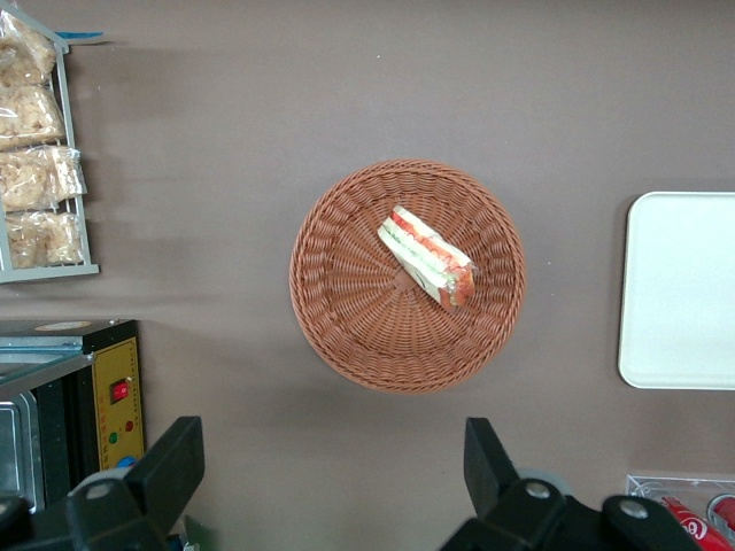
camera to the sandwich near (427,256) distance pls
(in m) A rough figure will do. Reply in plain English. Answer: The depth of the sandwich near (427,256) is 0.50 m.
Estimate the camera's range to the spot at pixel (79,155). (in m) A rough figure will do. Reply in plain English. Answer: Along the camera's viewing axis, the spot at pixel (79,155) is 0.59 m out.
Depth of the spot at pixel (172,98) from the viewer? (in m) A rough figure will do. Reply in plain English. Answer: The spot at pixel (172,98) appears at a camera distance of 0.60 m.
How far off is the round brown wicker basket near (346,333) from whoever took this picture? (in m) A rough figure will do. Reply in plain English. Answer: The estimated depth of the round brown wicker basket near (346,333) from the camera is 0.60 m.
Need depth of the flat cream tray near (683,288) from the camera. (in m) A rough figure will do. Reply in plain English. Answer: Looking through the camera, the flat cream tray near (683,288) is about 0.59 m away.
